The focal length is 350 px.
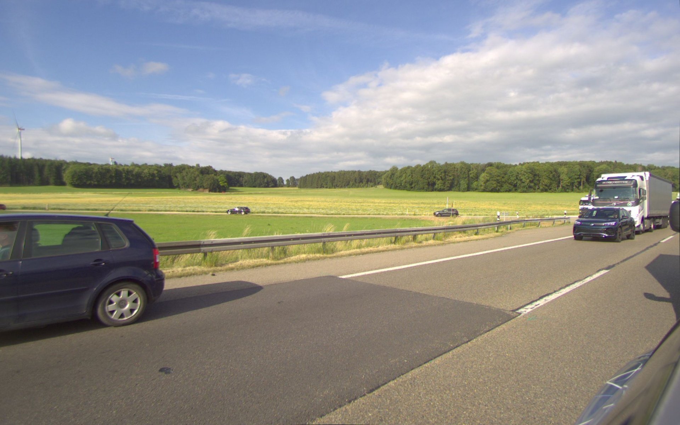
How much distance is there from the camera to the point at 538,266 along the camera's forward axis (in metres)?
9.25

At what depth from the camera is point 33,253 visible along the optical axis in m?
4.47

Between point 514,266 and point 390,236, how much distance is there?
18.5 feet

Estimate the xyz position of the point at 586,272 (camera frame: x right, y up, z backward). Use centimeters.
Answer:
(592, -146, -830)

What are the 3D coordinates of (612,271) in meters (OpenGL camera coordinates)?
(6.63, -1.45, -8.42)

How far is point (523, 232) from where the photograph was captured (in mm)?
22831

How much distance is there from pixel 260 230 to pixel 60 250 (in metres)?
33.9

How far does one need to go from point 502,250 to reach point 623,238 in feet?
27.5

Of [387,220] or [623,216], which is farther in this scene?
[387,220]

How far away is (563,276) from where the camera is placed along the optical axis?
7.94 meters

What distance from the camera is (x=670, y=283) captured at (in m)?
7.13

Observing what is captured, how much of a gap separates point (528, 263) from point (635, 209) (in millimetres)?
17407

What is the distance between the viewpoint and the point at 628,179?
21.9 metres

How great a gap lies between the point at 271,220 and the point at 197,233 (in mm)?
21605

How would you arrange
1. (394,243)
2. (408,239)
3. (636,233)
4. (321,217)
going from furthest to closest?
(321,217) > (636,233) > (408,239) > (394,243)

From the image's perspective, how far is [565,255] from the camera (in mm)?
11422

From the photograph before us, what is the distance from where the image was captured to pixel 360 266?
9368mm

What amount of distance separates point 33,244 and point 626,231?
863 inches

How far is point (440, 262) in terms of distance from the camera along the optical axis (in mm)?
10133

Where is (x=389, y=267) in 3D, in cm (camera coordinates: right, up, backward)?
(142, -150, -928)

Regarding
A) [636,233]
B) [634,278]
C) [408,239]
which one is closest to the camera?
[634,278]

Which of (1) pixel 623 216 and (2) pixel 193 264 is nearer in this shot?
(2) pixel 193 264

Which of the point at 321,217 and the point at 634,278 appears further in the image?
the point at 321,217
